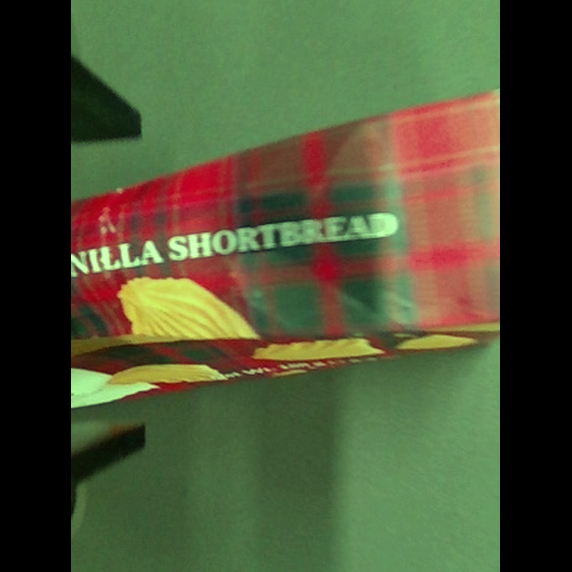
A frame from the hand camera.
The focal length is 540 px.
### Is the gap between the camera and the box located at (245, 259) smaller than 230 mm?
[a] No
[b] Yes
b

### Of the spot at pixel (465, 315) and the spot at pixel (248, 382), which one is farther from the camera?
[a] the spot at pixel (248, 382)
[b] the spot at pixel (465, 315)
a

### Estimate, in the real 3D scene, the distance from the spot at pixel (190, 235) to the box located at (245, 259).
11 mm

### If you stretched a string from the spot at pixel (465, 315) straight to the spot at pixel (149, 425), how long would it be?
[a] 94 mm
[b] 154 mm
b

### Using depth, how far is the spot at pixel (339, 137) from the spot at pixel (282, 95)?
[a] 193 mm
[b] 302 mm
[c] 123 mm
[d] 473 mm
c

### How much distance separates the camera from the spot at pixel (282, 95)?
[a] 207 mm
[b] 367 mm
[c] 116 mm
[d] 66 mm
a

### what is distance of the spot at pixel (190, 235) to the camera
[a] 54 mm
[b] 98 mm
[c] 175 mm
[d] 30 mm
b

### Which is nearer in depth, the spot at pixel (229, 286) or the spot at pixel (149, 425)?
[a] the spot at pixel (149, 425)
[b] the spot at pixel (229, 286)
b

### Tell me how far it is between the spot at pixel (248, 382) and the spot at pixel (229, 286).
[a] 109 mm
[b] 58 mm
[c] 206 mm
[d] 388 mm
a

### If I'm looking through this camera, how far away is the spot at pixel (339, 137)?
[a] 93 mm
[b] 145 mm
a

